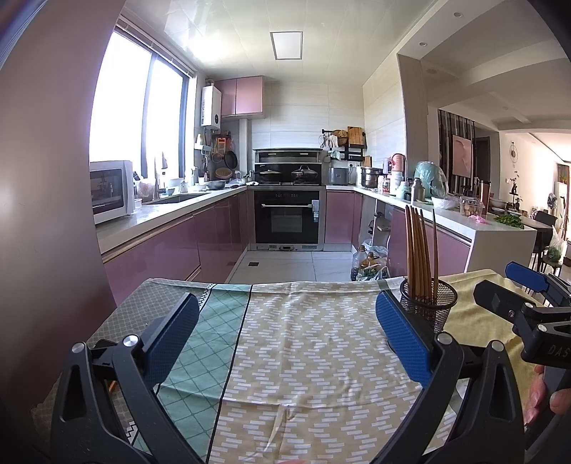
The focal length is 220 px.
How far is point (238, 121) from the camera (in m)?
2.698
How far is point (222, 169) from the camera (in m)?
2.714
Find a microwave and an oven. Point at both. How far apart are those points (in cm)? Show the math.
Microwave: at (111, 177), depth ≈ 66.1 cm
Oven: at (288, 215), depth ≈ 252.4 cm
Offset in the image plane ≈ 72.7 cm
Depth offset = 252.4 − 66.1 = 186.3 cm
Distance = √(offset in the image plane² + depth offset²) = √(72.7² + 186.3²) = 200.0 cm
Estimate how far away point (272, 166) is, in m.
2.684
